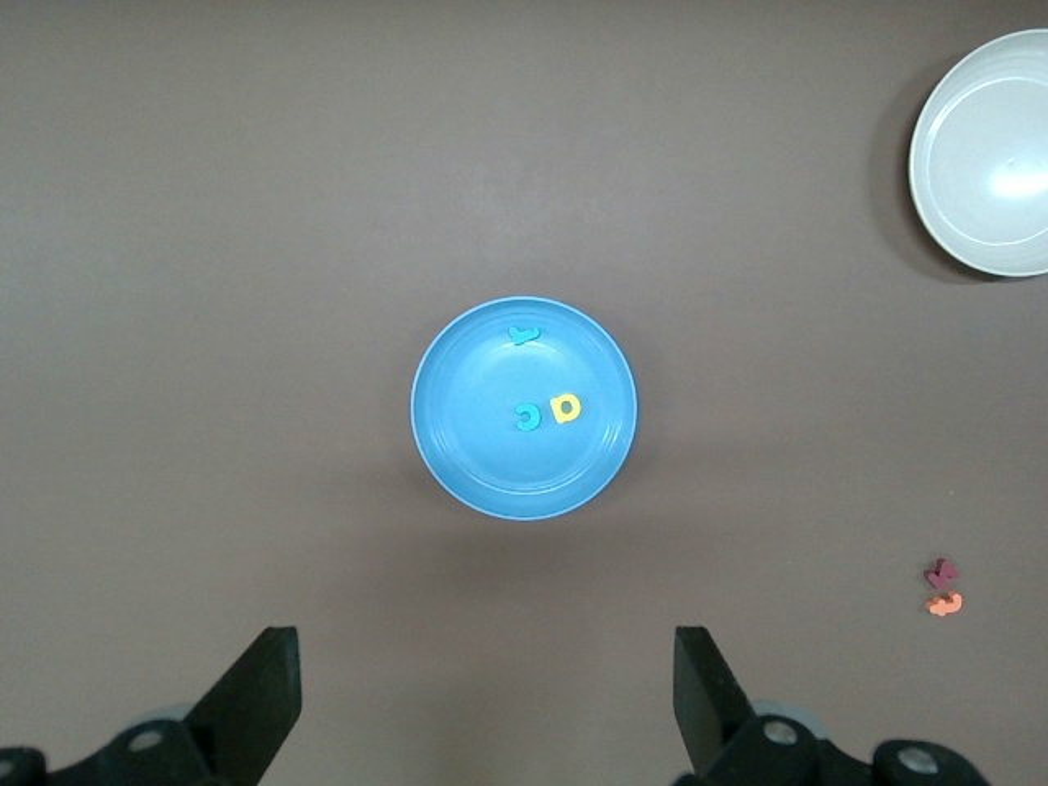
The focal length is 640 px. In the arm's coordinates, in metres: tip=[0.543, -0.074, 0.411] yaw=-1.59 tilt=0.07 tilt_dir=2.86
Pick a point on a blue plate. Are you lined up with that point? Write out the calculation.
Blue plate: pixel (521, 393)
Spot straight below the gripper: (526, 396)
Offset right in the picture ~ -0.005 m
Offset up in the picture ~ 0.003 m
Picture right, in the arm's axes = (cos(yaw), sin(yaw)) = (cos(-1.59), sin(-1.59)) = (-0.019, -1.000)
Picture up, in the arm's axes = (-sin(yaw), cos(yaw)) = (1.000, -0.019)
Move = offset right * picture right + offset up * picture up = -0.005 * (-0.019, -1.000) + 0.003 * (1.000, -0.019) = (0.003, 0.005) m
Goal = tip + move = (0.543, -0.074) + (0.003, 0.005) = (0.546, -0.069) m
Length of the move = sqrt(0.003**2 + 0.005**2) = 0.006 m
Lined up (within 0.02 m)? 0.006 < 0.02, so yes
